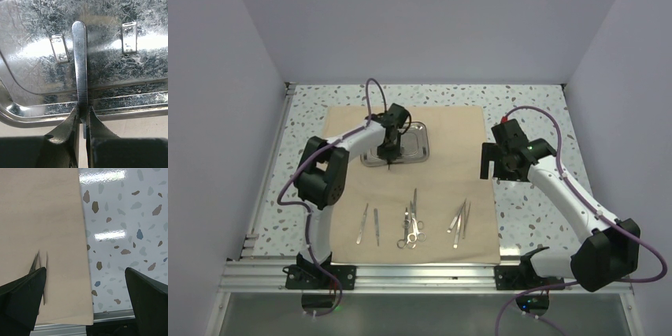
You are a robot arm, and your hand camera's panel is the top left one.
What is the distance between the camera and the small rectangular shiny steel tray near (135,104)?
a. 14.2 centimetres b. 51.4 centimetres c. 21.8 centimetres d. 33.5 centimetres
a

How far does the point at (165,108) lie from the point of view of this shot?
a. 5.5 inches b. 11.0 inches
a

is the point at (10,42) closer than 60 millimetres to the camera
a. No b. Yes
a

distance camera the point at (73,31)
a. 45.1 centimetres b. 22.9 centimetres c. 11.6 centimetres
c

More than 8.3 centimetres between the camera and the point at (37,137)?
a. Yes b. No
b

